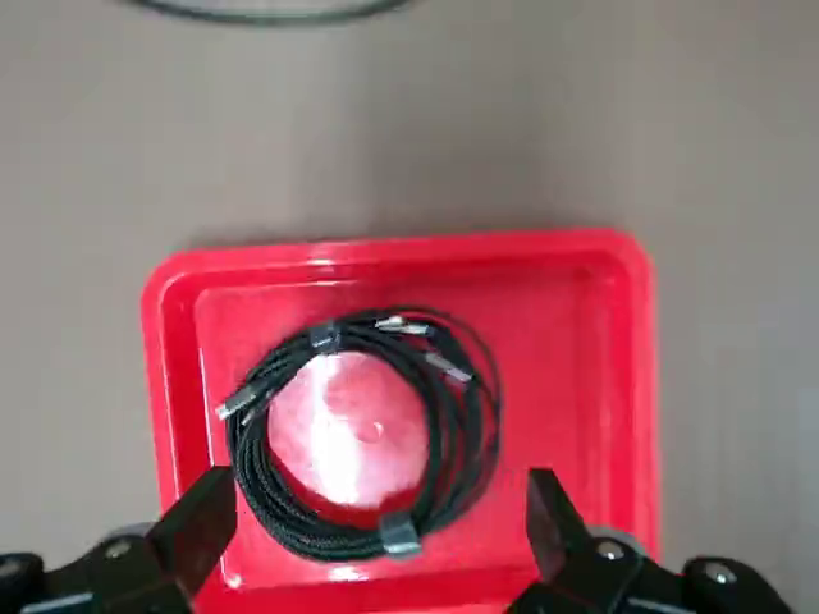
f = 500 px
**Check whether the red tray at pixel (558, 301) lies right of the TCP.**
Yes

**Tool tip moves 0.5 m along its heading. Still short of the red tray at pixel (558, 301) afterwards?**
No

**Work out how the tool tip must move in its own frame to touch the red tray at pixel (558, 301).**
0.113 m right, 0.033 m up, 0.218 m forward

